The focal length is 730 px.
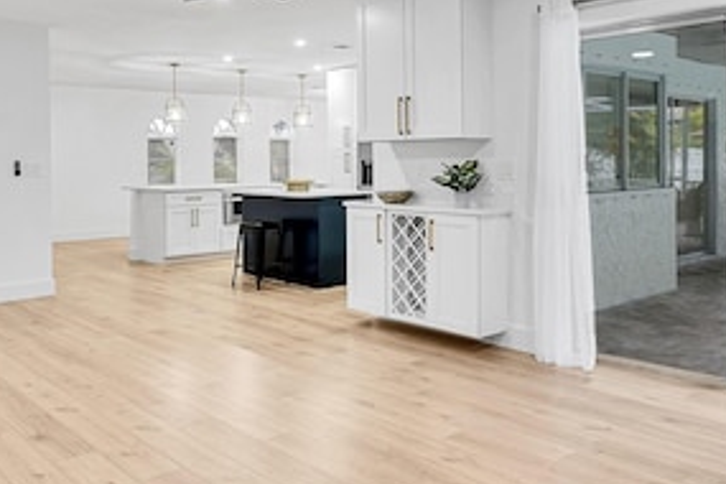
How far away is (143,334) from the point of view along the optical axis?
5404 millimetres

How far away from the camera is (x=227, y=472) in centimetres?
314

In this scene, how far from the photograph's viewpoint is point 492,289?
509 centimetres

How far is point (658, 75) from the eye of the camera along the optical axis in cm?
480

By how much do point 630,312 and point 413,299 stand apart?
1432 millimetres

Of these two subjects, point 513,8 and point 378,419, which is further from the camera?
point 513,8

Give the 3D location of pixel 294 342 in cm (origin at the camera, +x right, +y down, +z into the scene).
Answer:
(-52, 70, 531)

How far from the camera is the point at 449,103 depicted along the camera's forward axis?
5.10 m

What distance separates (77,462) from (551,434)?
86.3 inches

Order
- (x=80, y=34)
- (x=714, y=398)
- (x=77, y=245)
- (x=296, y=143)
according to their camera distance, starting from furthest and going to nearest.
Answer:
(x=296, y=143), (x=77, y=245), (x=80, y=34), (x=714, y=398)

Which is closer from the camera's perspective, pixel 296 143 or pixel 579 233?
pixel 579 233

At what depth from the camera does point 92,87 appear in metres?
11.4

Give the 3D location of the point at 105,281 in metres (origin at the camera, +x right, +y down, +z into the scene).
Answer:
(-2.79, 0.42, 7.67)

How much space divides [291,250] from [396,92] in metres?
2.85

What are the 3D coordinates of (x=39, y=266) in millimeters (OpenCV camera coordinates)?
(-3061, 227, 6616)

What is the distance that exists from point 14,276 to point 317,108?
852cm

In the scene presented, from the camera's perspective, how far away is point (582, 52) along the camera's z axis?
189 inches

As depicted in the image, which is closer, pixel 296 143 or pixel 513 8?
pixel 513 8

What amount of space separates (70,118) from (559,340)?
9092mm

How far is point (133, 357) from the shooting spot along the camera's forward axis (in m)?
4.80

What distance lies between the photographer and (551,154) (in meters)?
4.74

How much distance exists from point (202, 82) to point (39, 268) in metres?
5.51

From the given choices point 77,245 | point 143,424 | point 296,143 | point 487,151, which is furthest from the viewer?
point 296,143
